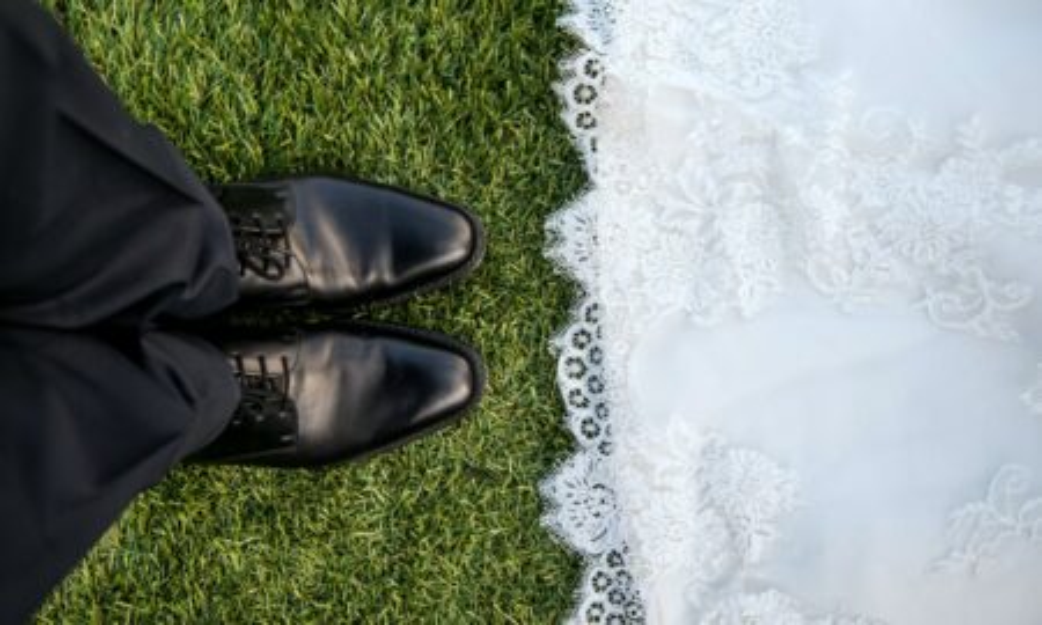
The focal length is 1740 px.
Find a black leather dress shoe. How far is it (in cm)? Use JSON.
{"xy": [341, 394], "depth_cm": 118.5}
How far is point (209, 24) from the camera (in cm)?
119.2
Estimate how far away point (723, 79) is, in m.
1.106
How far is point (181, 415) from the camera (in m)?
0.983
